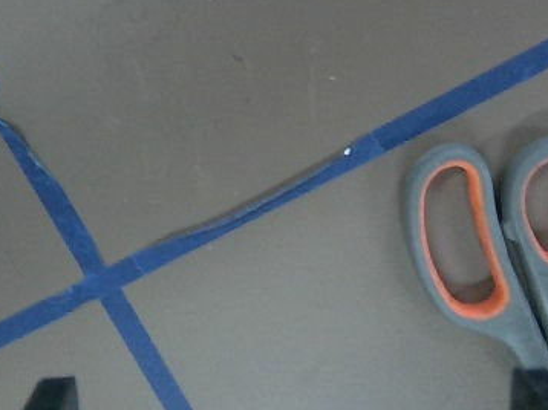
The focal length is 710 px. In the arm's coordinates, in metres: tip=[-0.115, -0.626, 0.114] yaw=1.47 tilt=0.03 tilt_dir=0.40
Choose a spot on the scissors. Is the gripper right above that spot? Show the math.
Scissors: pixel (531, 308)
Where the gripper would land: (267, 243)
Error right in the image ≈ 0.103 m
Error up in the image ≈ -0.029 m
Image right, in the arm's axes = (cos(yaw), sin(yaw)) = (cos(1.47), sin(1.47)) = (0.101, 0.995)
Image up, in the arm's axes = (-sin(yaw), cos(yaw)) = (-0.995, 0.101)
Move = error right × image right + error up × image up = 0.103 × (0.101, 0.995) + (-0.029) × (-0.995, 0.101) = (0.039, 0.100) m
Target = tip + move = (-0.115, -0.626) + (0.039, 0.100) = (-0.076, -0.526) m
Distance to move = √(0.039² + 0.100²) = 0.107 m
Lined up (within 0.02 m)? 0.107 ≥ 0.02, so no
